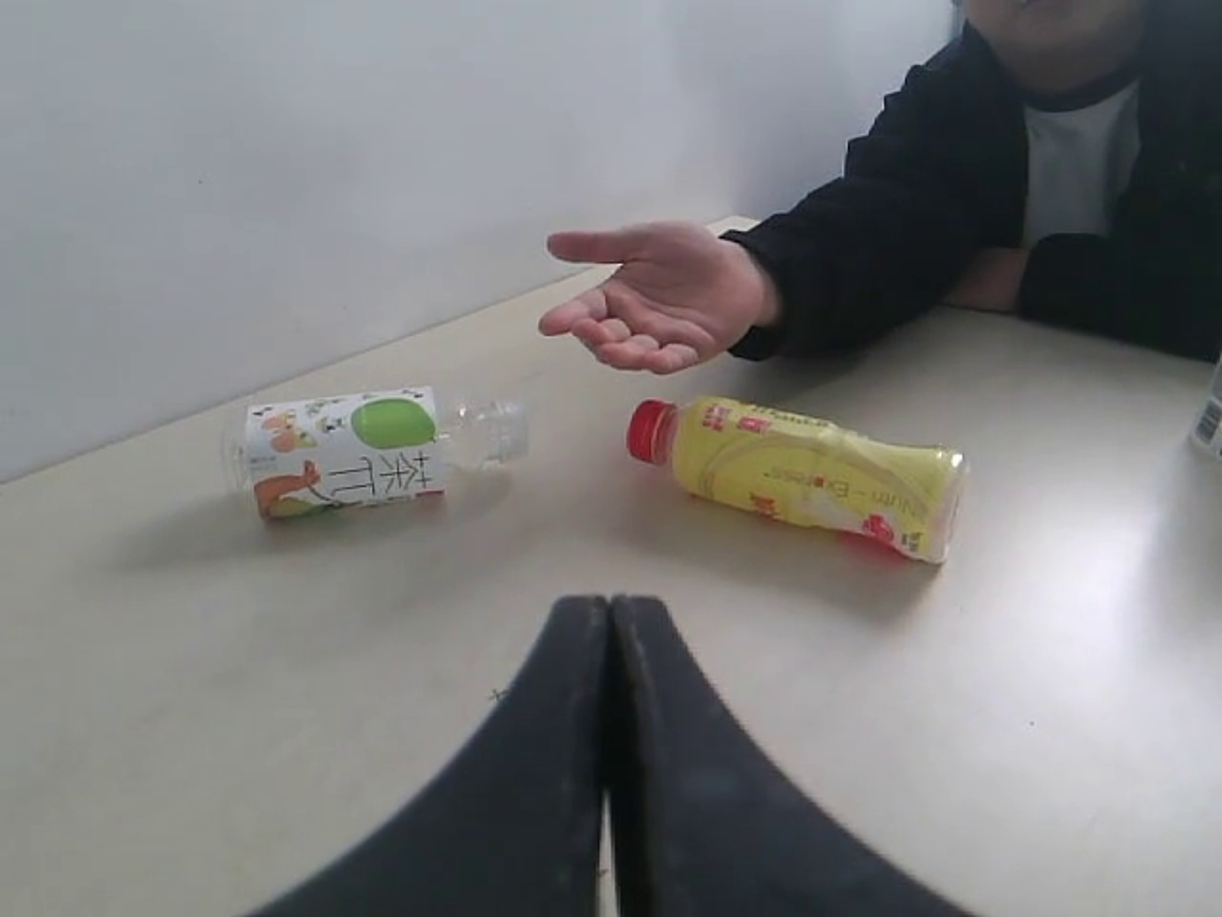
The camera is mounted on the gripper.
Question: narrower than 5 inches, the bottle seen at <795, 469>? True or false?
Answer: true

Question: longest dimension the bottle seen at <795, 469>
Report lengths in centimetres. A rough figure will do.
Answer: 20

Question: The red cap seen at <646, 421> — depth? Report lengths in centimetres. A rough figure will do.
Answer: 60

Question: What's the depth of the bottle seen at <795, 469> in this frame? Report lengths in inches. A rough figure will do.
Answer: 21

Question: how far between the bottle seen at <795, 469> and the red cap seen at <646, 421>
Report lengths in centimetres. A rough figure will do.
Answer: 11

